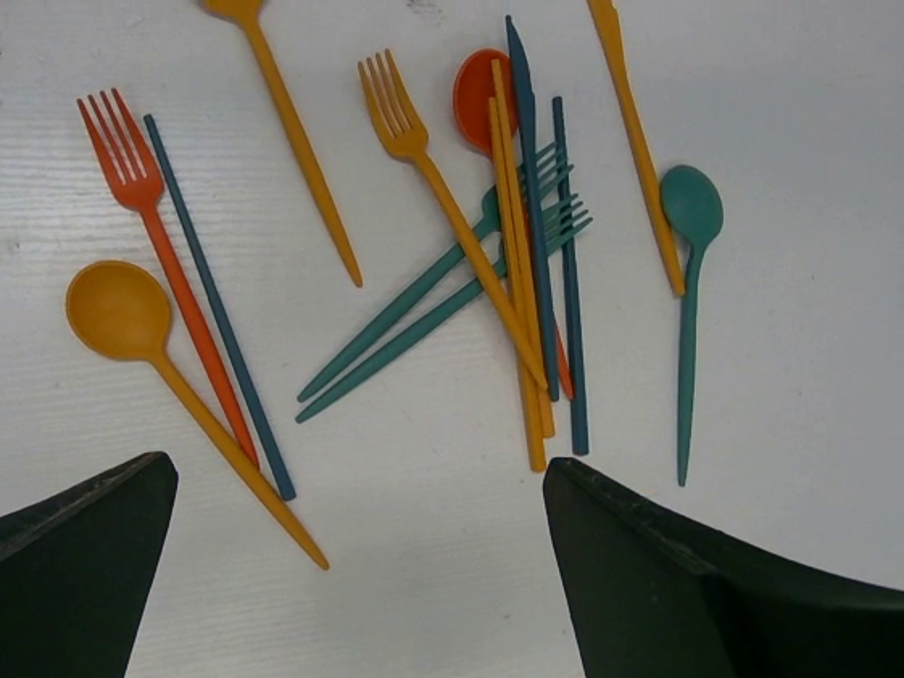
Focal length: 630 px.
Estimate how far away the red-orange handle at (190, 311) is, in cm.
28.5
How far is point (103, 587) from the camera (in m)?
0.114
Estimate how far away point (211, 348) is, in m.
0.288
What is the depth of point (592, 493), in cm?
11.9
